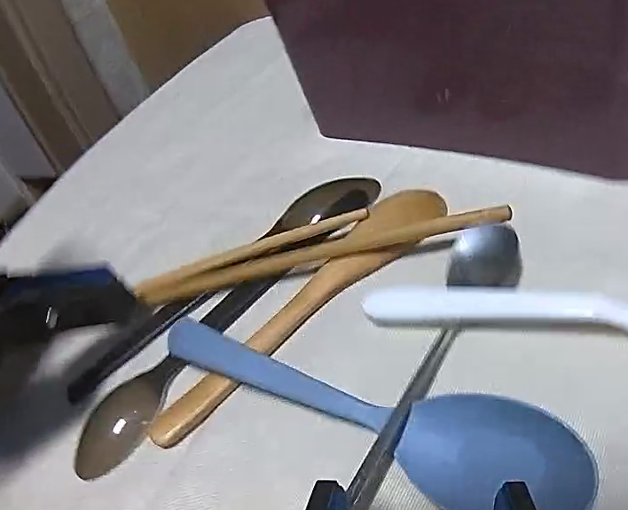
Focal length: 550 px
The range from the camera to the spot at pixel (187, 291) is 232 millimeters.
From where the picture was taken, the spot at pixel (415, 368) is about 166 millimeters away.
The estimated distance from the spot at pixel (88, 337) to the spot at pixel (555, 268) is 208 millimeters.
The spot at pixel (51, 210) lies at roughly 381 millimeters from the camera.
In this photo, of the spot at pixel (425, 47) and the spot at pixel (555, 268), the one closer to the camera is the spot at pixel (555, 268).
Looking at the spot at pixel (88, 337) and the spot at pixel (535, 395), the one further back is the spot at pixel (88, 337).
